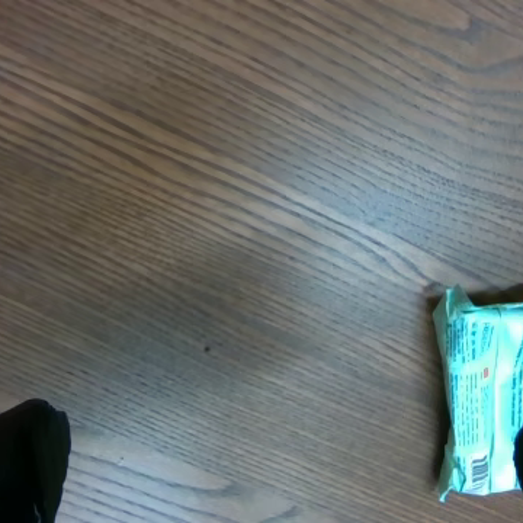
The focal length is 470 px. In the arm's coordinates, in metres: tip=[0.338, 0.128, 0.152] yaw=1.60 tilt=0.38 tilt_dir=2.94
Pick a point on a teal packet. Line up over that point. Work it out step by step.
Teal packet: pixel (510, 343)
Going straight down, the gripper lands at: (258, 300)
Offset right in the picture: about 0.128 m
Offset up in the picture: about -0.018 m
Picture right, in the arm's axes = (cos(yaw), sin(yaw)) = (cos(1.60), sin(1.60)) = (-0.029, 1.000)
Picture up, in the arm's axes = (-sin(yaw), cos(yaw)) = (-1.000, -0.029)
Move = offset right * picture right + offset up * picture up = 0.128 * (-0.029, 1.000) + (-0.018) * (-1.000, -0.029) = (0.014, 0.129) m
Goal = tip + move = (0.338, 0.128) + (0.014, 0.129) = (0.352, 0.257) m
Distance to move = sqrt(0.014^2 + 0.129^2) = 0.130 m
Lined up before the move (within 0.02 m)? 0.130 >= 0.02, so no
